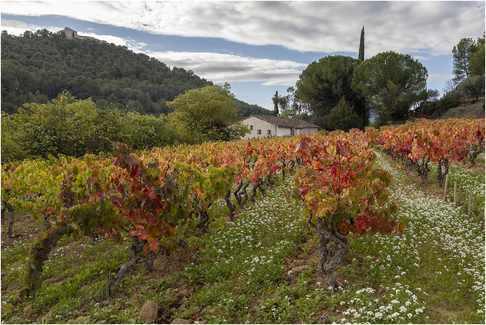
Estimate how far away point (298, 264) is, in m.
4.525
